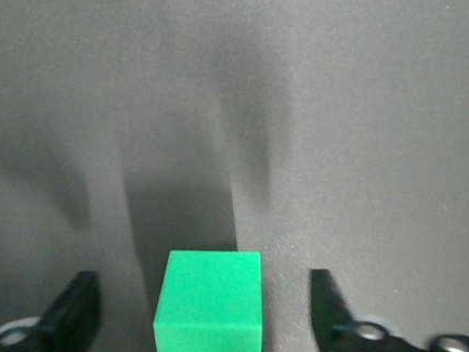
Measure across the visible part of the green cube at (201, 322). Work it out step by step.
Real span ≈ 3.2 cm
Edge pixels: (154, 322), (262, 322)
Span in the image = 262 - 154 = 108 px
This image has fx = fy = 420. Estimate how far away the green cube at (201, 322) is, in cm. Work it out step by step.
Distance = focal length × real span / span in the image = 420 × 3.2 / 108 = 12.4 cm
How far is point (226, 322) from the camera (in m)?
0.124
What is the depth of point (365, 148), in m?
0.194
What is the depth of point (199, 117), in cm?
18.3
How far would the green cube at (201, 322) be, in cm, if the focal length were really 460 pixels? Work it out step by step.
Distance = focal length × real span / span in the image = 460 × 3.2 / 108 = 13.6 cm
